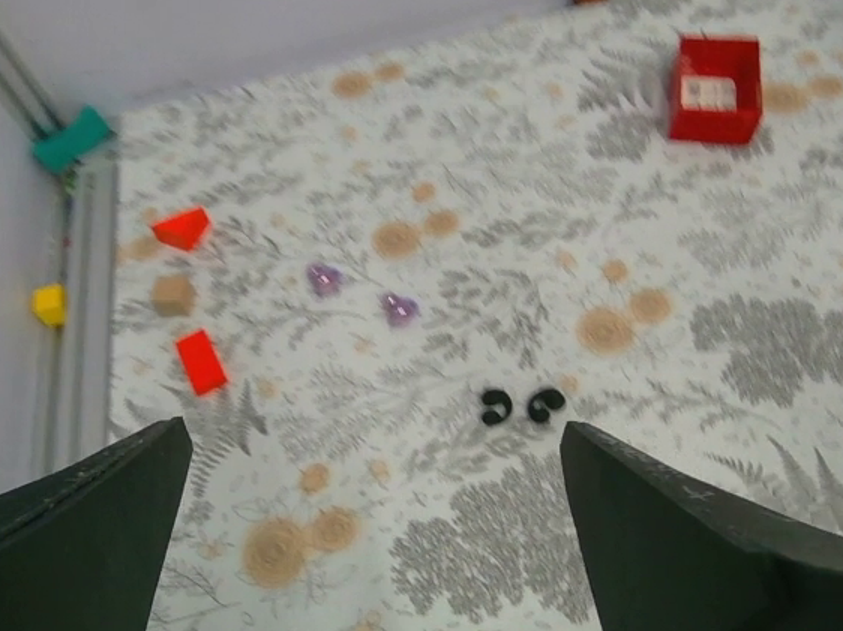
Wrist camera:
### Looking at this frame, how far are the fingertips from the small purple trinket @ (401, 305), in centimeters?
35.7cm.

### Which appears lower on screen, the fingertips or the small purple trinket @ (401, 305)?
The fingertips.

